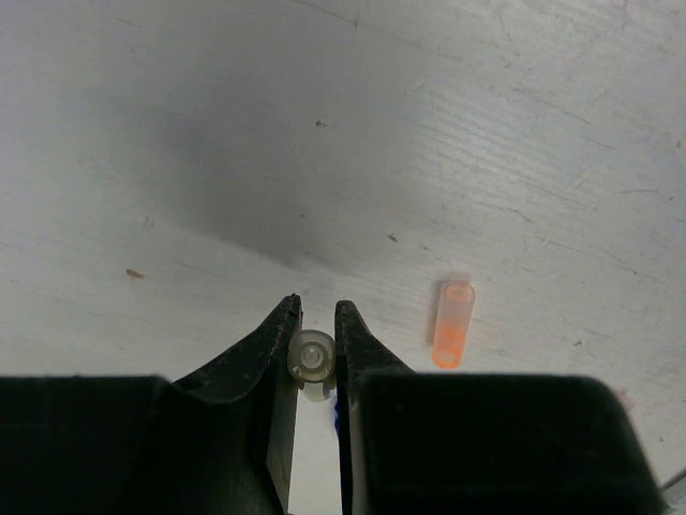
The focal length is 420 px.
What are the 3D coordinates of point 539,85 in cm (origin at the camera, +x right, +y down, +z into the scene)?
(5.6, -4.8, 11.3)

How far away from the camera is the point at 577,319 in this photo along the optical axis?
166 mm

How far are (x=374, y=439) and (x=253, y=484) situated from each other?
0.154 feet

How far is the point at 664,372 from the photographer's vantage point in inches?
7.11

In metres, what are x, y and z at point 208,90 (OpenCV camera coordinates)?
(-0.037, -0.050, 0.122)

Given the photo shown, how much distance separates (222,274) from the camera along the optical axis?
0.167m

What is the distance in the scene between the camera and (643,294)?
0.155 m

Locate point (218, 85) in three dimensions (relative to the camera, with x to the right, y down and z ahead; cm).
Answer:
(-3.4, -5.1, 12.1)

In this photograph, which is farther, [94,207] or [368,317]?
[368,317]

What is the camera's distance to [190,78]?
0.396 ft

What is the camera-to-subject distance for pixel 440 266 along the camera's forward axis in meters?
0.155

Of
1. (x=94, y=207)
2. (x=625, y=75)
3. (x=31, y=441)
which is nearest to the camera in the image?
(x=31, y=441)

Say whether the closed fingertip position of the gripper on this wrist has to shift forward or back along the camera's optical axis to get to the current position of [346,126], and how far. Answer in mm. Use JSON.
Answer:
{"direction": "back", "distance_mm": 24}

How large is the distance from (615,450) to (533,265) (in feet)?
0.431

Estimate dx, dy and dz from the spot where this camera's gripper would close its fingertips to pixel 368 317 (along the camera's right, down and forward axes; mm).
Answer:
(19, 6, 26)

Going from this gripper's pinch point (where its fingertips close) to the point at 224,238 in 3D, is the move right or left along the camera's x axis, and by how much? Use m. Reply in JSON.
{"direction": "left", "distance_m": 0.036}

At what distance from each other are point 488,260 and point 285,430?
0.094 m

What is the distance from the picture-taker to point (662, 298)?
0.510ft

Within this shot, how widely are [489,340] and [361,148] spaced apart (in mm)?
101

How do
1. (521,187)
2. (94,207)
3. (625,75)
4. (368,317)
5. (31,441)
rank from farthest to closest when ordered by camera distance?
(368,317) → (94,207) → (521,187) → (625,75) → (31,441)

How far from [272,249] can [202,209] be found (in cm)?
2.9

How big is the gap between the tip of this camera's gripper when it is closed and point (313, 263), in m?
0.019

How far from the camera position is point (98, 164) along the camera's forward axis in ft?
0.462

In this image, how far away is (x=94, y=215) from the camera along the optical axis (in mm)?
155

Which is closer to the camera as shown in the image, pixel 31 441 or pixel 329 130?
pixel 31 441

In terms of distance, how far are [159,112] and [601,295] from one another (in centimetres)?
16.7

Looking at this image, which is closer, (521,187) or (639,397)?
(521,187)
